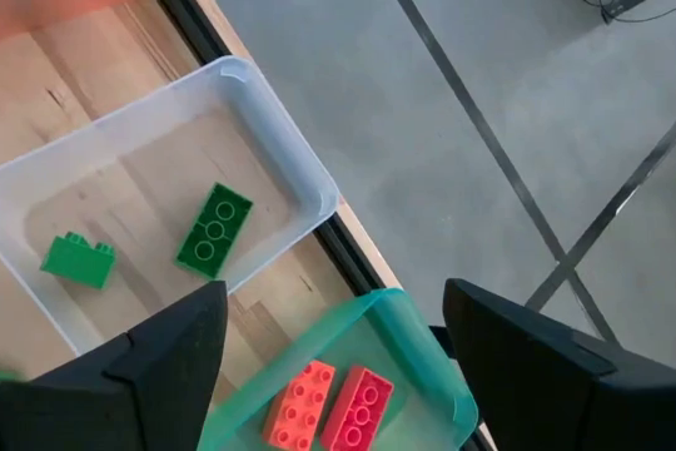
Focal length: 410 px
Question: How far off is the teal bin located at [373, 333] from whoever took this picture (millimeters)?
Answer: approximately 348mm

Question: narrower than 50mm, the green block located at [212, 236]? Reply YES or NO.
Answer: YES

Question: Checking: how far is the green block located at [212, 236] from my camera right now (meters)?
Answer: approximately 0.288m

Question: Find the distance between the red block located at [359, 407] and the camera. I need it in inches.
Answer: approximately 12.2in

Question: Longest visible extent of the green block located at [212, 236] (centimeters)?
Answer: approximately 6.4cm

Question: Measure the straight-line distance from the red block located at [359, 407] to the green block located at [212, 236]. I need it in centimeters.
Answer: approximately 17.2cm

